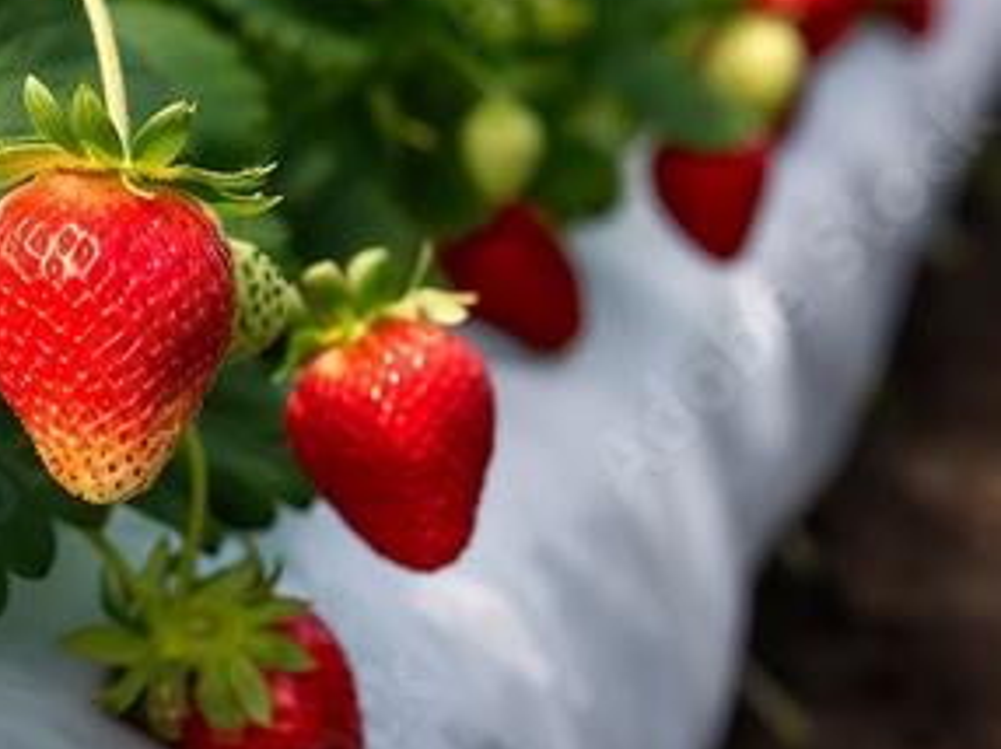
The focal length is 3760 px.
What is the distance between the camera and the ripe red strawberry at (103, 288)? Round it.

Somewhere near 0.45 metres.

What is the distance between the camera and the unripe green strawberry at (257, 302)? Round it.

Somewhere near 0.51 metres.

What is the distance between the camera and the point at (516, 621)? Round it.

Somewhere near 0.65 metres.

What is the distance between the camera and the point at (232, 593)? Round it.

Somewhere near 0.53 metres.

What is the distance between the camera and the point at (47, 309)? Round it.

Somewhere near 0.45 metres.

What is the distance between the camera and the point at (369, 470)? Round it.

Somewhere near 0.52 metres.

